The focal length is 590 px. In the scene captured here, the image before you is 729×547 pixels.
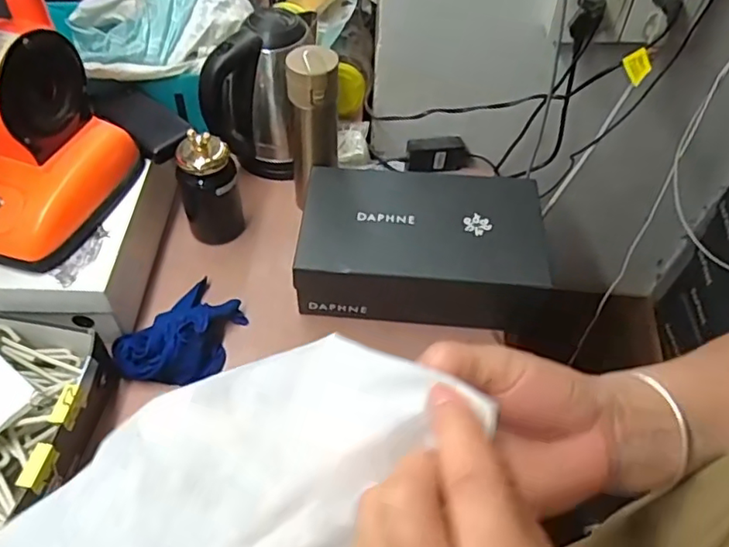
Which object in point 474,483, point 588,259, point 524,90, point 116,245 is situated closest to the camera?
point 474,483

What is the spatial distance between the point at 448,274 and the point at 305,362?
1.407 ft

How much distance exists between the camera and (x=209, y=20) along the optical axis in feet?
2.637

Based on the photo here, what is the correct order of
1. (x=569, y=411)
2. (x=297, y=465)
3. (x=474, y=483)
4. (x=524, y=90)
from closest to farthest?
(x=474, y=483)
(x=297, y=465)
(x=569, y=411)
(x=524, y=90)

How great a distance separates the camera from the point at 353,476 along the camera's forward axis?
0.233 metres

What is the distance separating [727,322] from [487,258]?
47.7cm

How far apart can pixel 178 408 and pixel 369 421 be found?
13.1 cm

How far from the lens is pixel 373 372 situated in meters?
0.247

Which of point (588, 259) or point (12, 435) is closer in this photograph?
point (12, 435)

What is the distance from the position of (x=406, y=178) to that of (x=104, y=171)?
0.373 m

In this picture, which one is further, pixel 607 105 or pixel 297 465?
pixel 607 105

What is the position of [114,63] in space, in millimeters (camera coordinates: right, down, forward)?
(-349, -292, 792)

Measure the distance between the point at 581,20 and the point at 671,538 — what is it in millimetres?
596

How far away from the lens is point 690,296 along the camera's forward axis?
105.8 centimetres

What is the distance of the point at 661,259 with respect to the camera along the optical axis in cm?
112.8

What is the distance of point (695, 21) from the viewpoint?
729mm

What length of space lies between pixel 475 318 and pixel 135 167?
464mm

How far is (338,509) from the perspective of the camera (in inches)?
9.09

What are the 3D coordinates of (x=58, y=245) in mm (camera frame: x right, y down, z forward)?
(-344, -31, 636)

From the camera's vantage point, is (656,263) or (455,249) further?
(656,263)

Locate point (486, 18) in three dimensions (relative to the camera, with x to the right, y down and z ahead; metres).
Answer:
(0.155, -0.327, 0.759)

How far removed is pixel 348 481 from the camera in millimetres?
233

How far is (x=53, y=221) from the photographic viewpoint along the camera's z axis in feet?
2.058
